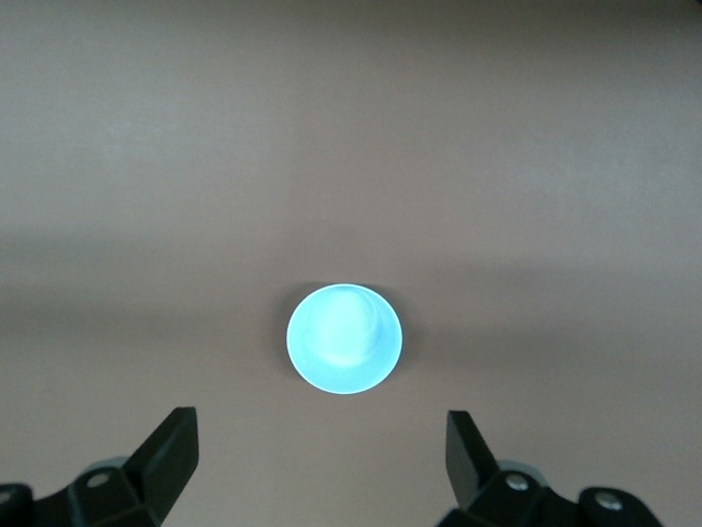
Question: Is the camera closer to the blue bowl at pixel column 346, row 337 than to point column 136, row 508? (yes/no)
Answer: No.

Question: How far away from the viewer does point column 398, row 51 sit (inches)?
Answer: About 17.1 in.

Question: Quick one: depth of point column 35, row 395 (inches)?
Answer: About 19.3 in.

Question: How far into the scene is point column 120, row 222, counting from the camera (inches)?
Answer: Point column 120, row 222 sits about 18.1 in away.

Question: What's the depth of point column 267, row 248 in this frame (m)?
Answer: That's 0.468 m.

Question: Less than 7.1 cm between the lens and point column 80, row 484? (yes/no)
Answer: No.

